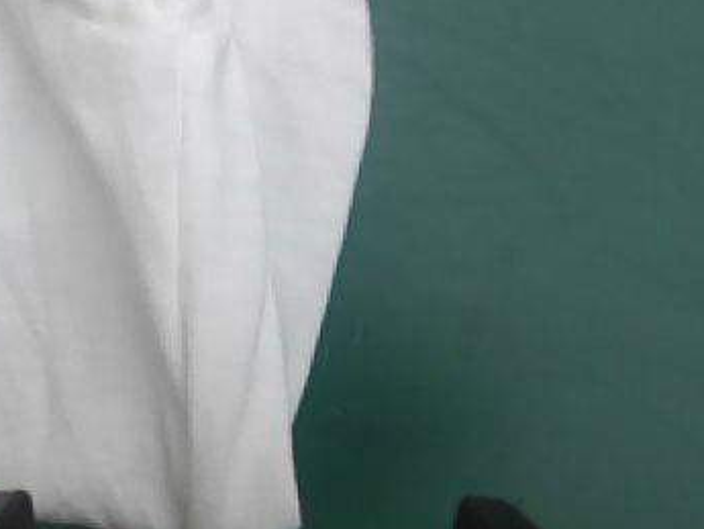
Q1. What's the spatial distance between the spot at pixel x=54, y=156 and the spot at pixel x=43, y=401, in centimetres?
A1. Approximately 4.5 cm.

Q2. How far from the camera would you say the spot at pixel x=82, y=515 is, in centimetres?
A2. Approximately 18.1 cm.

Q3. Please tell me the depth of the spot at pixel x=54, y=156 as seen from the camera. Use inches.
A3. Approximately 7.0 in.

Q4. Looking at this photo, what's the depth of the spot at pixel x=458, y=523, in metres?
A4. Approximately 0.117 m.

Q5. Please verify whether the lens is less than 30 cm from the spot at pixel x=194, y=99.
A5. Yes.

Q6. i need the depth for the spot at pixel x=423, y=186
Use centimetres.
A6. Approximately 19.4 cm.

